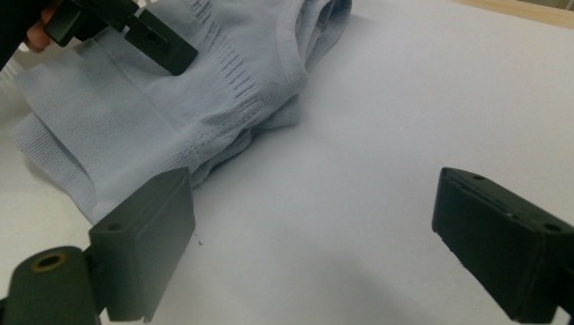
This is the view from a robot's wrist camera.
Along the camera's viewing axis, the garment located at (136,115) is 7.2 inches out.
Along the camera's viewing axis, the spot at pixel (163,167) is 6.4 inches out.
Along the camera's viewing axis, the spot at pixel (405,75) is 9.5 inches out.
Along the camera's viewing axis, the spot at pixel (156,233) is 2.8 inches out.
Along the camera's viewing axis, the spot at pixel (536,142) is 7.3 inches out.
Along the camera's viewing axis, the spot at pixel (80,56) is 7.9 inches out.
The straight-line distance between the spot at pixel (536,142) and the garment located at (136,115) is 9.9 inches.
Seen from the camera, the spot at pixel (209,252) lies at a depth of 6.0 inches.
